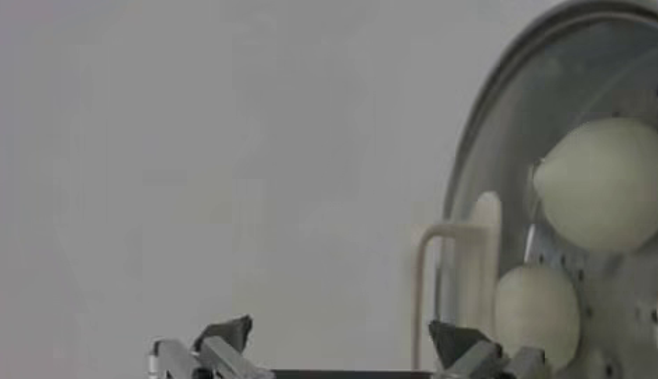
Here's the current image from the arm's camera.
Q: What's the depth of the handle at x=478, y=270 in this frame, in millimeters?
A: Looks like 301 millimeters.
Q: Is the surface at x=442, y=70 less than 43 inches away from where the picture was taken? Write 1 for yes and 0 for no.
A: 1
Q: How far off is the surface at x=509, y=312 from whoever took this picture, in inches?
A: Approximately 13.3 inches.
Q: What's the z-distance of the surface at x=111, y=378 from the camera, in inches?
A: Roughly 21.4 inches from the viewpoint.
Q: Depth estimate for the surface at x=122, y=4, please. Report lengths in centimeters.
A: 58.0 centimeters from the camera.
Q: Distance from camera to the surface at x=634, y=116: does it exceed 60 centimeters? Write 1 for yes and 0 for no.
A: 0
